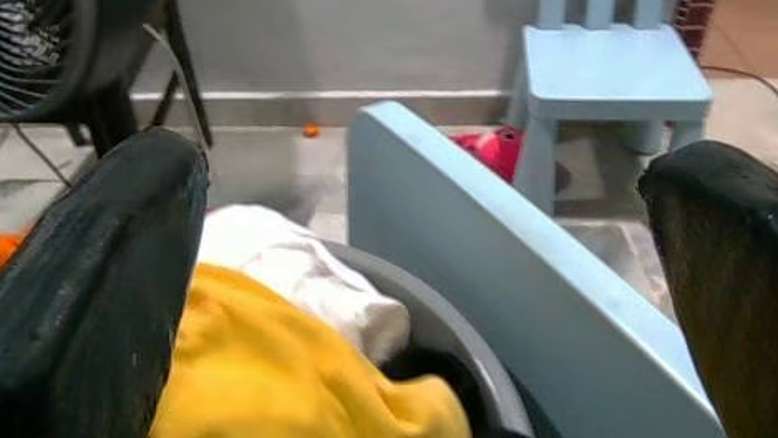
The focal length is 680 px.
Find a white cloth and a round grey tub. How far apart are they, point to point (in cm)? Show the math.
White cloth: pixel (252, 241), depth: about 40.5 cm
Round grey tub: pixel (440, 327), depth: about 41.3 cm
Offset in the image plane: about 12.6 cm
Depth offset = 41.3 - 40.5 = 0.8 cm
Distance = sqrt(offset in the image plane^2 + depth offset^2) = sqrt(12.6^2 + 0.8^2) = 12.6 cm
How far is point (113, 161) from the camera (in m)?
0.083
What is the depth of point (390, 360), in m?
0.393
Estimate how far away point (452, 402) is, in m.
0.312
